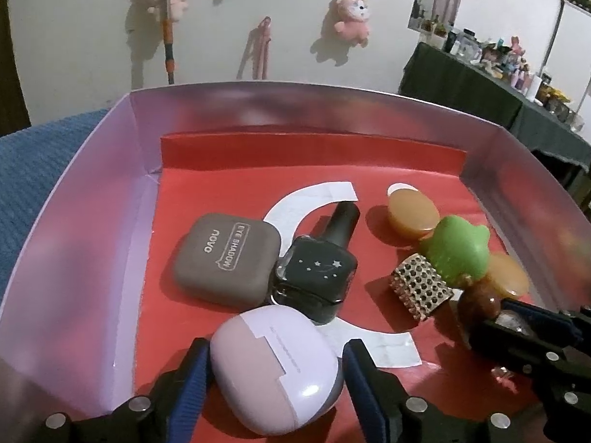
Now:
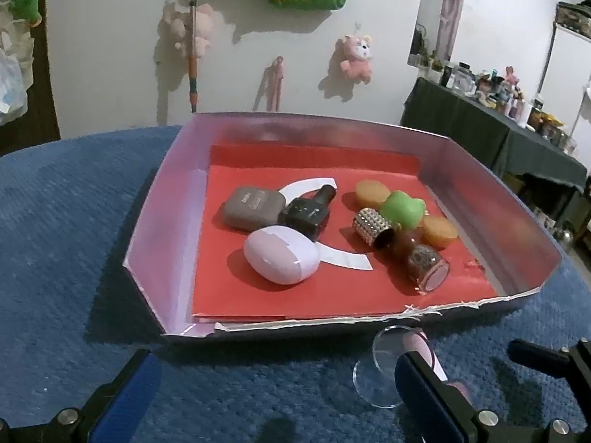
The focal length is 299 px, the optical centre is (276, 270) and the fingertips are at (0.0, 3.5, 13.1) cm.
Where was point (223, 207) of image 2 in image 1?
[178, 257]
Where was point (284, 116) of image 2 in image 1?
[278, 87]
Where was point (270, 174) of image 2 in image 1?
[256, 179]
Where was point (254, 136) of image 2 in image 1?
[229, 119]
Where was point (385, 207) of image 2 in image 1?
[437, 246]
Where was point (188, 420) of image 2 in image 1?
out of view
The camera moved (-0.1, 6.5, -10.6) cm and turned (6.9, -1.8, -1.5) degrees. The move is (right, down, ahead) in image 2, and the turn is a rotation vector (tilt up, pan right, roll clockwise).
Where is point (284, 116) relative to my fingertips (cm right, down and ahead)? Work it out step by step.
Match in image 1: (278, 87)
Lens distortion: large, but it mostly cancels out here
Without the rotation = (278, 87) rotated by (-6.9, 1.8, 1.5) degrees = (291, 133)
Disparity in y = 133 − 116 = 17 px
Pixels from centre = 133 − 270 = -137 px
Depth = (focal length × move down − pixels from centre × move ahead) ÷ disparity = (299 × 6.5 − (-137) × (-10.6)) ÷ 17 = (1943.5 − 1452.2) ÷ 17 = 491.3 ÷ 17 = 28.9 cm
Right of the camera ≈ 0.9 cm
Down from the camera ≈ -16.3 cm
Offset = (right, down, depth) − fingertips = (0.9, -16.3, 28.9) − (0.0, 3.5, 13.1) = (0.9, -19.8, 15.8) cm
Would closing now pinch that exact spot? no
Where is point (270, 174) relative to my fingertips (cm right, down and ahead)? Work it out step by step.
Match in image 1: (256, 179)
Lens distortion: small
Without the rotation = (256, 179) rotated by (-6.9, 1.8, 1.5) degrees = (268, 217)
Disparity in y = 217 − 174 = 43 px
Pixels from centre = 217 − 270 = -53 px
Depth = (focal length × move down − pixels from centre × move ahead) ÷ disparity = (299 × 6.5 − (-53) × (-10.6)) ÷ 43 = (1943.5 − 561.8) ÷ 43 = 1381.7 ÷ 43 = 32.1 cm
Right of the camera ≈ -0.6 cm
Down from the camera ≈ -10.6 cm
Offset = (right, down, depth) − fingertips = (-0.6, -10.6, 32.1) − (0.0, 3.5, 13.1) = (-0.6, -14.1, 19.0) cm
Would closing now pinch that exact spot? no
